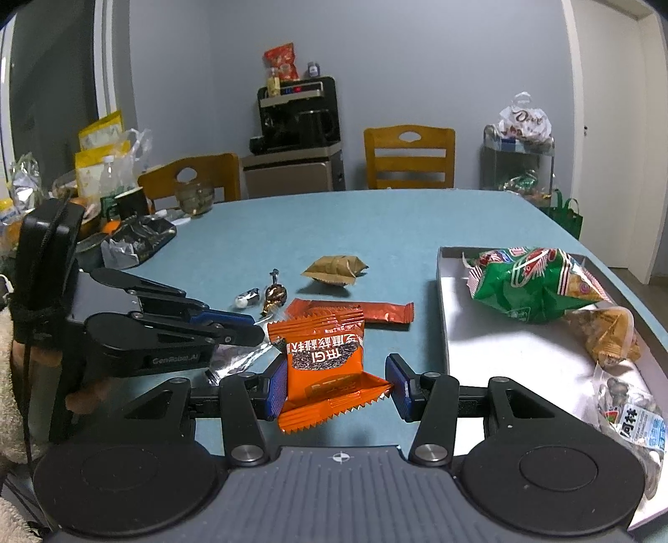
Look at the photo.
The longest side of the brown snack pouch at 332,270 is approximately 0.069 m.
Taking depth into account, the brown snack pouch at 332,270 and the green chip bag at 532,285 are 0.214 m apart.
Of the green chip bag and the brown snack pouch at 332,270, the one in front from the camera's view is the green chip bag.
